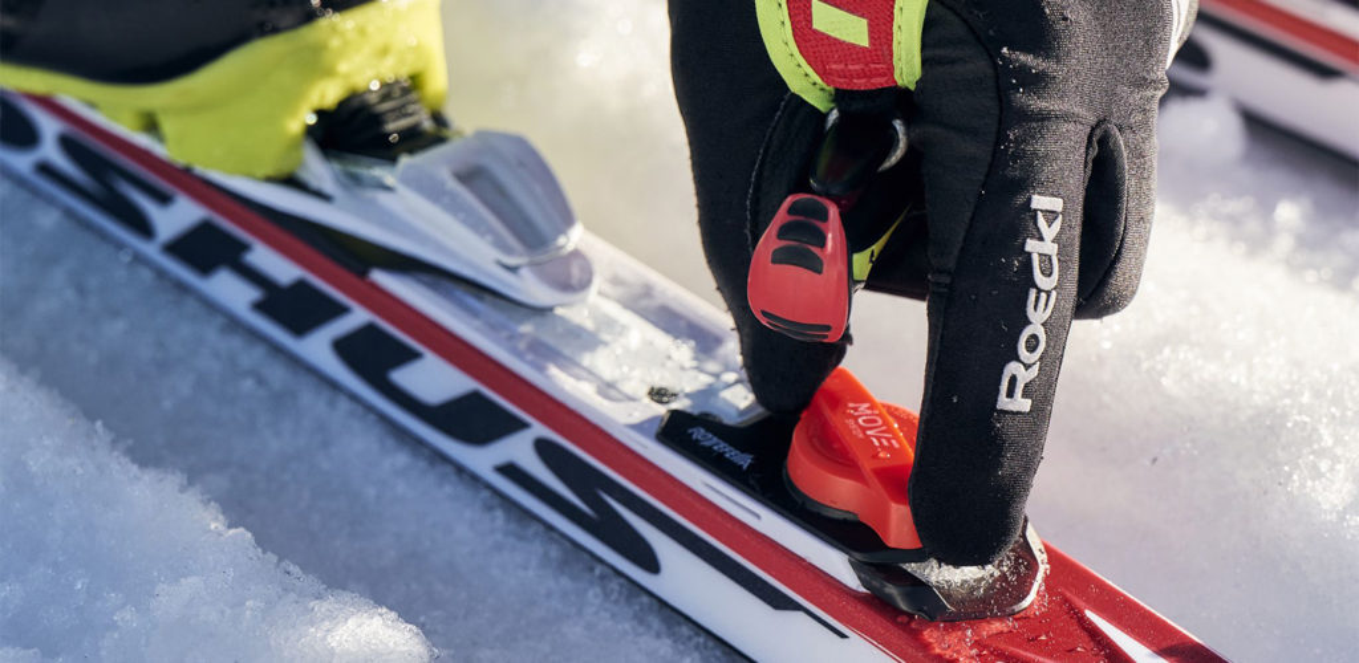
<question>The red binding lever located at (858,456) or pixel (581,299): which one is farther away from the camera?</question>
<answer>Pixel (581,299)</answer>
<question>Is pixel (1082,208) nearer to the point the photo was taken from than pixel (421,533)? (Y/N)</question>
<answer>Y</answer>
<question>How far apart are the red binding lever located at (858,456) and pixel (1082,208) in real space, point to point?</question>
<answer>69 mm</answer>
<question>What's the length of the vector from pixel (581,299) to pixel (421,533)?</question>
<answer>65 mm</answer>
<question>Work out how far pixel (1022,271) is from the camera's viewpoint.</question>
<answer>319 mm</answer>
